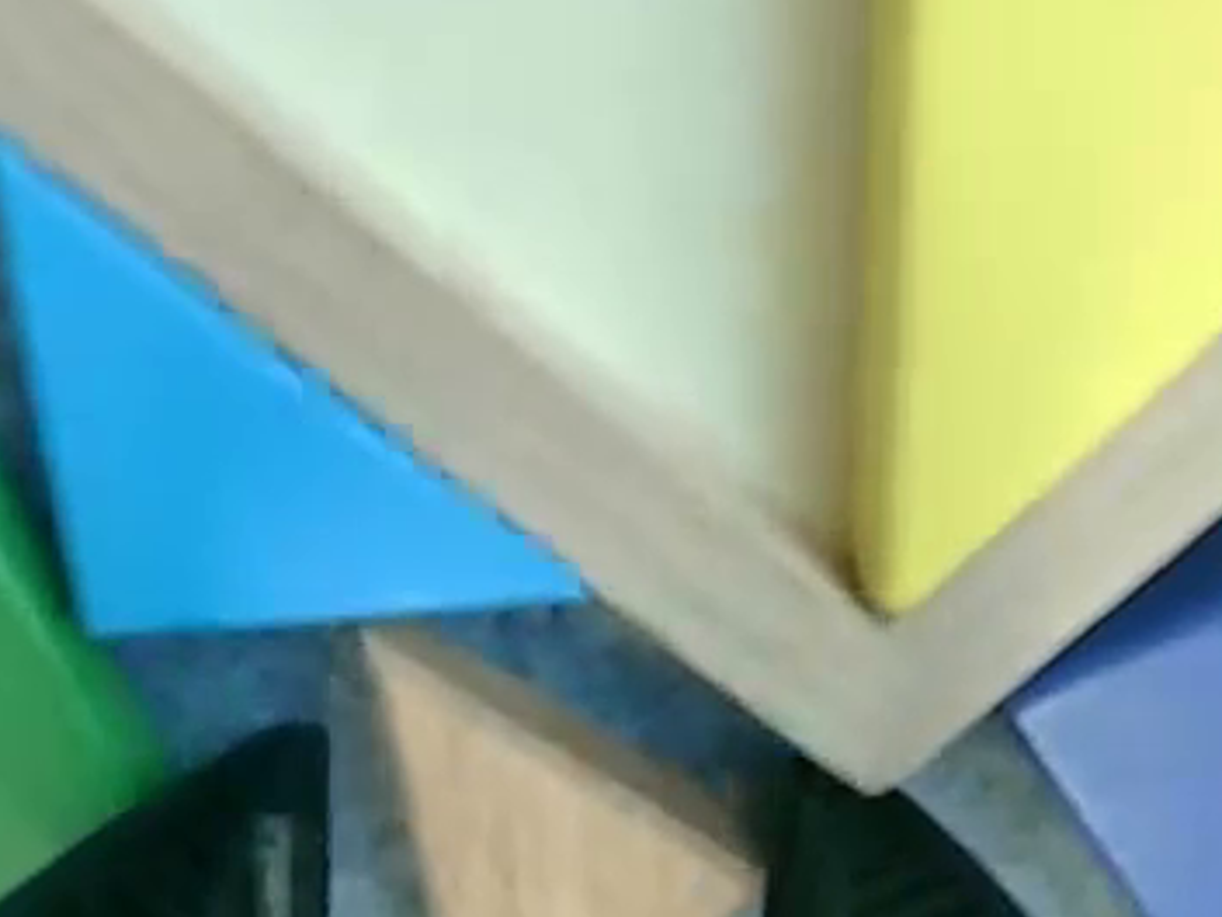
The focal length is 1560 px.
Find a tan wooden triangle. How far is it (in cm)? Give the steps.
Pixel: (581, 863)
Opposite edges: (428, 891), (721, 807)
Size in pixels = √((721 − 428)² + (891 − 807)²) = 305 px
True size ≈ 2.3 cm
Distance from the camera = focal length × true size ÷ size in pixels = 1560 × 2.3 ÷ 305 = 11.8 cm
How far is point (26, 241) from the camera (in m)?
0.092
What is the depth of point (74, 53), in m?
0.087
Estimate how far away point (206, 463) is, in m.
0.098
